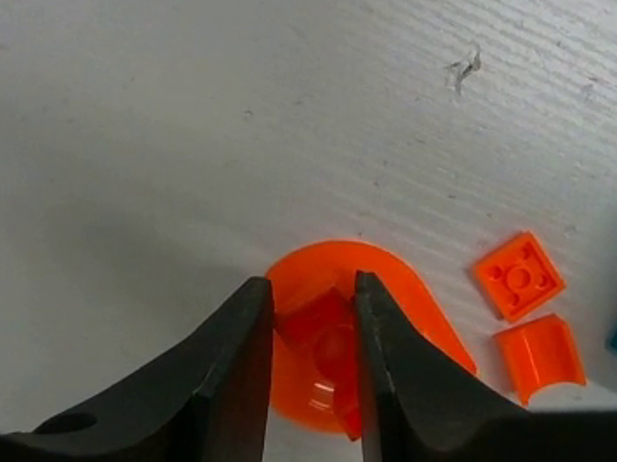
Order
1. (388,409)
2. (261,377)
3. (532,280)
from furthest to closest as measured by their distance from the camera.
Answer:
(532,280)
(261,377)
(388,409)

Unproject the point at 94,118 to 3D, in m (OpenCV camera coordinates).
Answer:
(-0.049, -0.026, 0.158)

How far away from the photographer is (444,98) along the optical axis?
0.156m

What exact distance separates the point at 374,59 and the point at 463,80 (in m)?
0.021

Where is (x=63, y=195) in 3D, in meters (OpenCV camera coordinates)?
(-0.057, -0.008, 0.161)

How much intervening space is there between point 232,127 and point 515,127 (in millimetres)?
66

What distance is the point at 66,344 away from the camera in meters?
0.166

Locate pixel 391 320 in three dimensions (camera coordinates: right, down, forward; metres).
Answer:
(0.014, 0.015, 0.115)

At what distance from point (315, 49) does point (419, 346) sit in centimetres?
8.0

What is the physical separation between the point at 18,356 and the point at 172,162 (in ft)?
0.197

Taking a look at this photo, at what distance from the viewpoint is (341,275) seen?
0.512ft

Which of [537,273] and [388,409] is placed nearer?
[388,409]

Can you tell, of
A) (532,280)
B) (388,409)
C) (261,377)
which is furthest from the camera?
(532,280)

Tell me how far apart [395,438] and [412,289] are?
0.298ft

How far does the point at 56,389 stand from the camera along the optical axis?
0.552ft

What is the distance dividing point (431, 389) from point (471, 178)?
0.274 feet

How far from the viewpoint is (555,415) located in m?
0.034

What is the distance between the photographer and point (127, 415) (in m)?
0.079

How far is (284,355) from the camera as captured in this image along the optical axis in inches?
6.16

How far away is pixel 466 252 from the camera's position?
162 mm

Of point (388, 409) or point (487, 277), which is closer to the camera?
point (388, 409)

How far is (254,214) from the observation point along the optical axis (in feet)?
0.528

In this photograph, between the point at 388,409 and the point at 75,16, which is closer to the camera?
the point at 388,409
